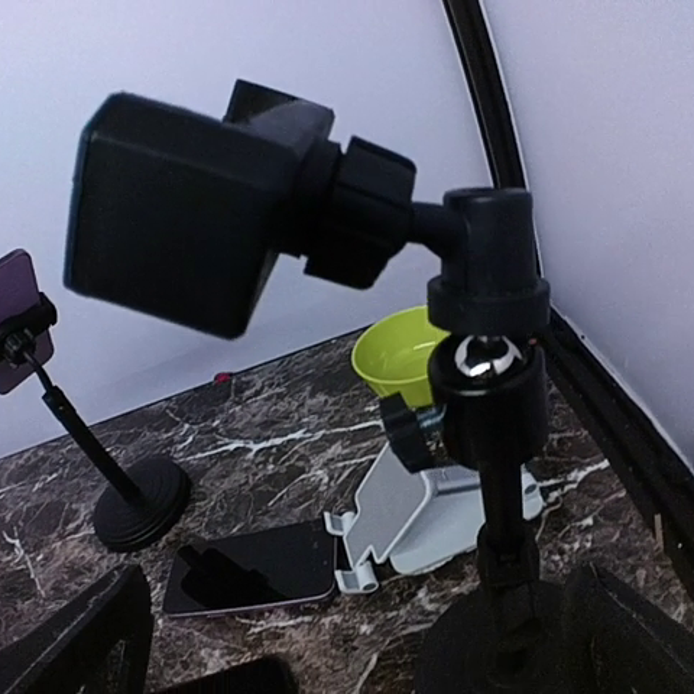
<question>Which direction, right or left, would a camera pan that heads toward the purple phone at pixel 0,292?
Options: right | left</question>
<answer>left</answer>
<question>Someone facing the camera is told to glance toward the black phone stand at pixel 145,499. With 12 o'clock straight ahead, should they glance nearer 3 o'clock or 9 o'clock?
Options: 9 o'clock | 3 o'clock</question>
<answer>3 o'clock</answer>
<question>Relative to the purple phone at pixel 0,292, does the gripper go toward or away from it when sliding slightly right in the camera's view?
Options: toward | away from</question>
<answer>away from</answer>
